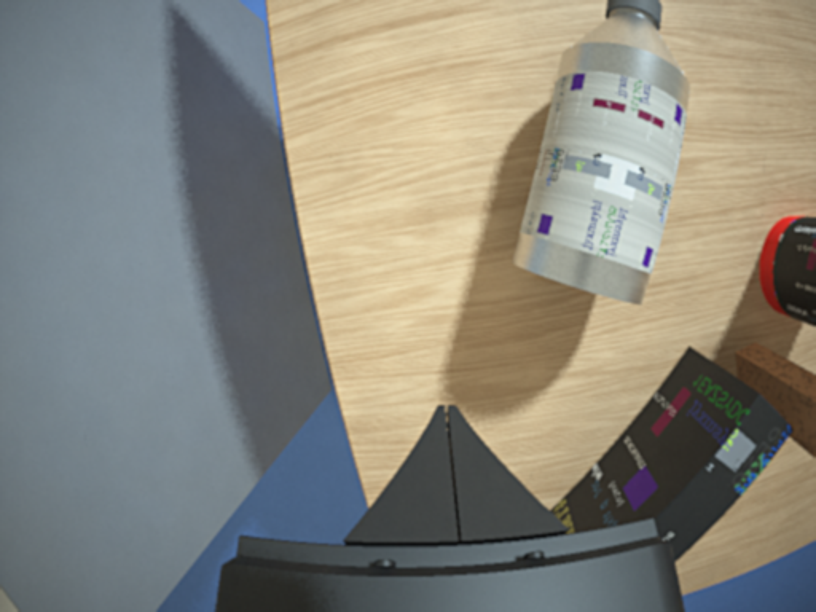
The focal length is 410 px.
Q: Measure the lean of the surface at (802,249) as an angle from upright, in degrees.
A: 0
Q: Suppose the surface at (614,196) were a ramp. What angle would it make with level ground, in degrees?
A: 7
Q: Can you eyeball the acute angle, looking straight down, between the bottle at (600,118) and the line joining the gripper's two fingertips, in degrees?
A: 76
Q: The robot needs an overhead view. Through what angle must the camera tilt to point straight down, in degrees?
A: 15
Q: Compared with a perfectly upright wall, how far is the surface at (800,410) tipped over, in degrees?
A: 0
